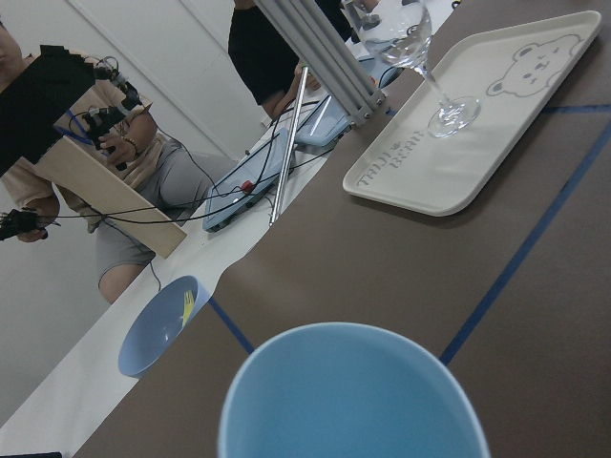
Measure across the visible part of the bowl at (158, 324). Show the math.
Real span ≈ 19.5 cm
Edges: (119, 370), (197, 279)
Span in the image = √((197 − 119)² + (370 − 279)²) = 120 px
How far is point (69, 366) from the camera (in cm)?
116.5
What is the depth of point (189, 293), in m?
0.827
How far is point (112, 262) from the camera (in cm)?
134.6
